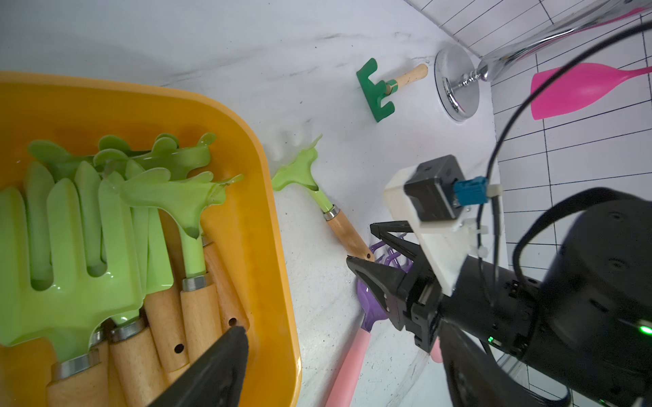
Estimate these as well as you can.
How far is the storage box at (268, 225) displaced sideways from the gripper fingers? Reply in plain English. Roughly 5.3 cm left for the storage box at (268, 225).
depth of the storage box at (268, 225)
Reply in plain English. Depth: 17.9 cm.
